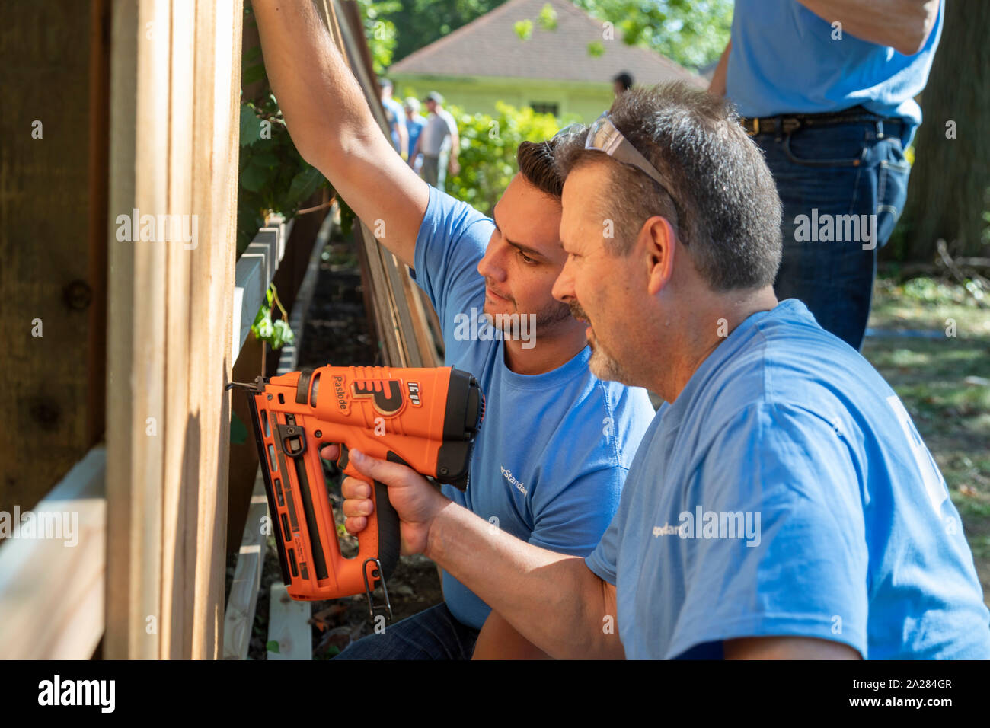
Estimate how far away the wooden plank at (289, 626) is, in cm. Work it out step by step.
Endpoints: (279, 582), (279, 659)
Real size: about 27.8 cm
Apparent size = 659 - 582 = 77 px
Focal length: about 920 px
Distance = focal length * real size / apparent size = 920 * 27.8 / 77 = 332.2 cm
